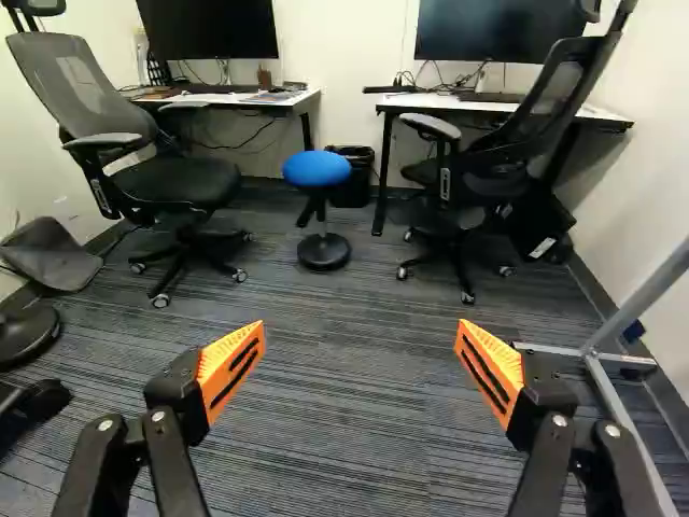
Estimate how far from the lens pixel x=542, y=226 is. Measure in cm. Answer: Along the camera's viewing axis, pixel x=542, y=226 is 157.9 cm out.
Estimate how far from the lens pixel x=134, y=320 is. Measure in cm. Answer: Along the camera's viewing axis, pixel x=134, y=320 is 122.0 cm out.
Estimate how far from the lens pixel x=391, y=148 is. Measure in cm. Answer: Along the camera's viewing axis, pixel x=391, y=148 is 193.9 cm out.
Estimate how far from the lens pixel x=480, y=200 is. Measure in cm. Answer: Along the camera's viewing axis, pixel x=480, y=200 is 107.7 cm out.
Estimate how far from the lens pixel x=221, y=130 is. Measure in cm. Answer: Along the camera's viewing axis, pixel x=221, y=130 is 206.5 cm out.
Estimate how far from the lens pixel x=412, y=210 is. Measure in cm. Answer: Along the camera's viewing axis, pixel x=412, y=210 is 206.0 cm out.
